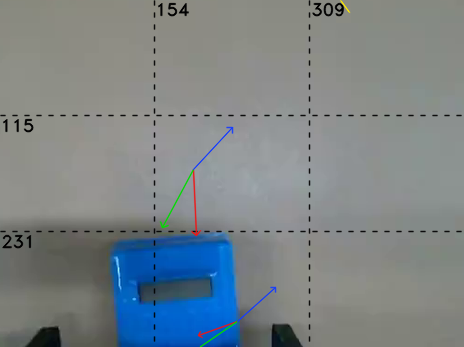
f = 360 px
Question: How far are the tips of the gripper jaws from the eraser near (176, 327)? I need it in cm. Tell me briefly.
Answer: roughly 0.9 centimeters

